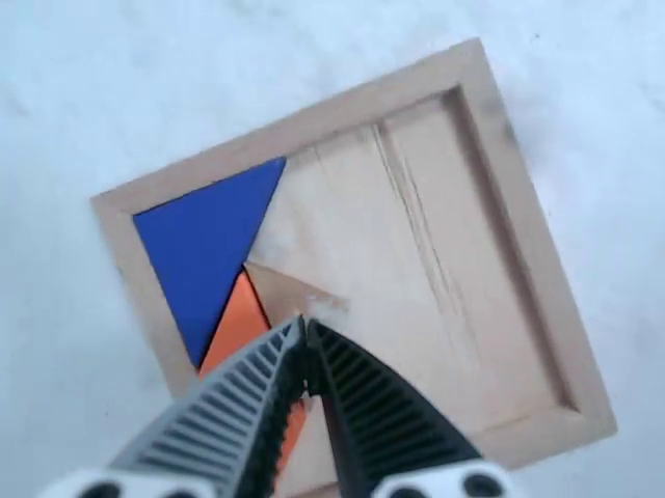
Operator: distance from camera to the blue triangle at pixel (203, 238)? I need it in centimetres. Roughly is fine.
Robot: 15
Operator: What's the camera depth reading for the tray at pixel (311, 123)? I need it in centimetres. Roughly is fine.
Robot: 15
Operator: distance camera pixel (587, 248)
I need it in centimetres. Roughly is fine.
Robot: 15
Operator: Distance of the tray at pixel (311, 123) relative to the blue triangle at pixel (203, 238)? I need it in centimetres. Roughly is fine.
Robot: 5
